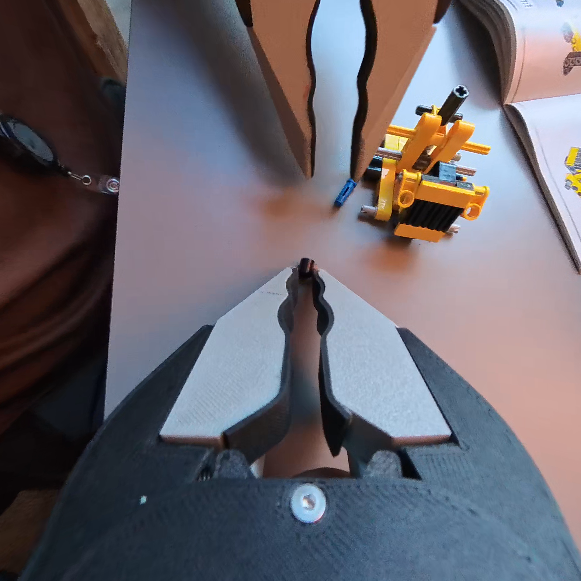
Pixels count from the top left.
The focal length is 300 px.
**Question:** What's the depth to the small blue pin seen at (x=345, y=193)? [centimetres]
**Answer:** 16.6

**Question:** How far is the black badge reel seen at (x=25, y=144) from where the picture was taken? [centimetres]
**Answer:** 17.8

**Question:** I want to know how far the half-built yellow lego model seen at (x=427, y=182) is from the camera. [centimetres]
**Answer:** 12.7

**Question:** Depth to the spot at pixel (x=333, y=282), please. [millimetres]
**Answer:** 120

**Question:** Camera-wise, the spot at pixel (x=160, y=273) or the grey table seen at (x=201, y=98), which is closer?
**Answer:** spot at pixel (x=160, y=273)

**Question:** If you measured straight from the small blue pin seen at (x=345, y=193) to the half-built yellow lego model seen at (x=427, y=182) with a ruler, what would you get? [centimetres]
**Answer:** 4.9

